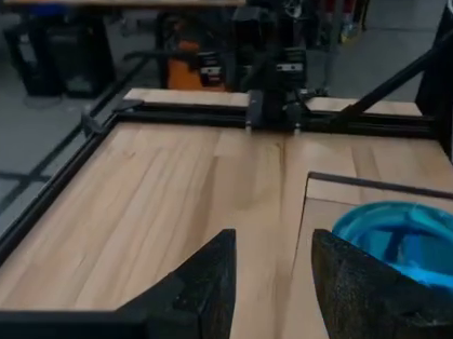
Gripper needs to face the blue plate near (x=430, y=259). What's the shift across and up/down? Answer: right: 15.5 cm / down: 11.4 cm
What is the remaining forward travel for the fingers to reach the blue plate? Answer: roughly 17.9 cm
